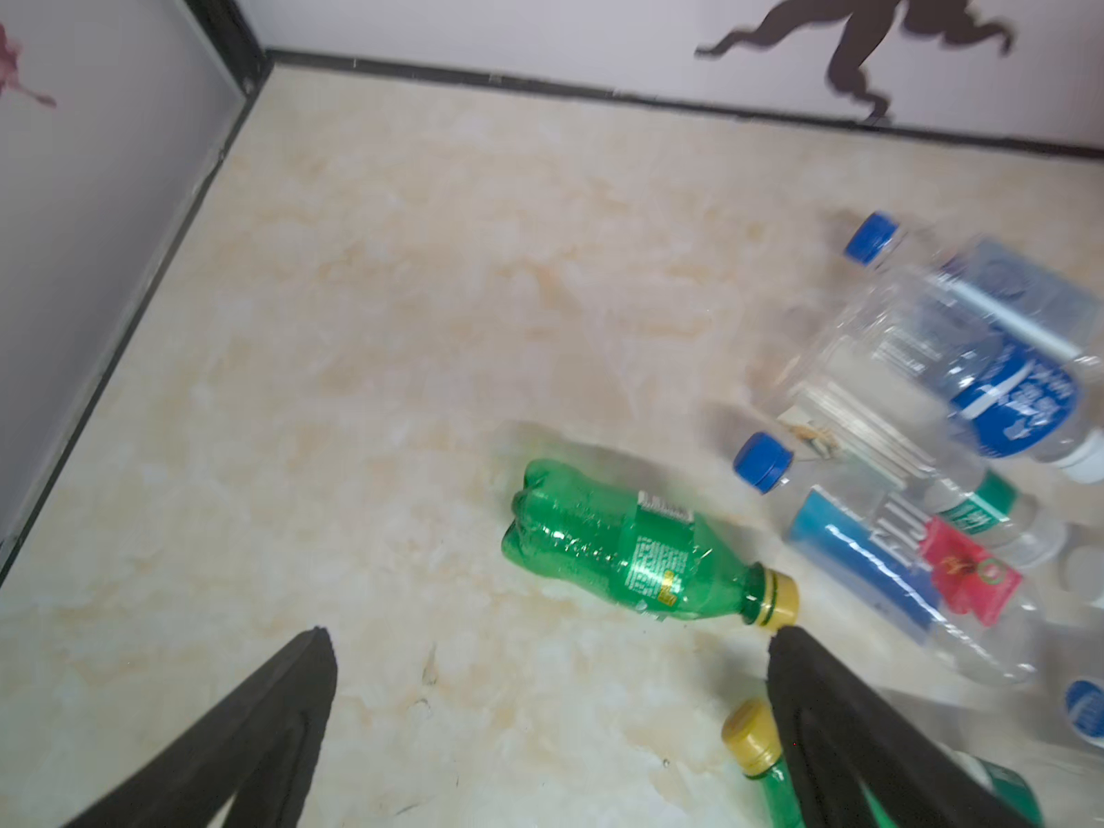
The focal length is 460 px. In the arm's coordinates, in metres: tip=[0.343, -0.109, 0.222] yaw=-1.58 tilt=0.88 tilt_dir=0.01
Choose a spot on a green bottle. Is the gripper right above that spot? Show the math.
Green bottle: at (609, 539)
Going straight down, the gripper lands at: (547, 630)
Offset right in the image ≈ 0.034 m
Offset up in the image ≈ 0.042 m
Image right, in the arm's axes = (cos(yaw), sin(yaw)) = (cos(-1.58), sin(-1.58)) = (-0.009, -1.000)
Image up, in the arm's axes = (-sin(yaw), cos(yaw)) = (1.000, -0.009)
Move = offset right · image right + offset up · image up = 0.034 · (-0.009, -1.000) + 0.042 · (1.000, -0.009) = (0.042, -0.034) m
New position = tip + move = (0.343, -0.109) + (0.042, -0.034) = (0.385, -0.143) m
Distance to move = √(0.042² + (-0.034)²) = 0.054 m
Lined up (within 0.02 m)? 0.054 ≥ 0.02, so no
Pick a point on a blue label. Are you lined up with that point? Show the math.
Blue label: at (1018, 401)
Going straight down, the gripper lands at: (547, 630)
Offset right in the image ≈ 0.272 m
Offset up in the image ≈ 0.111 m
Image right, in the arm's axes = (cos(yaw), sin(yaw)) = (cos(-1.58), sin(-1.58)) = (-0.009, -1.000)
Image up, in the arm's axes = (-sin(yaw), cos(yaw)) = (1.000, -0.009)
Move = offset right · image right + offset up · image up = 0.272 · (-0.009, -1.000) + 0.111 · (1.000, -0.009) = (0.109, -0.273) m
New position = tip + move = (0.343, -0.109) + (0.109, -0.273) = (0.452, -0.382) m
Distance to move = √(0.109² + (-0.273)²) = 0.294 m
Lined up (within 0.02 m)? 0.294 ≥ 0.02, so no
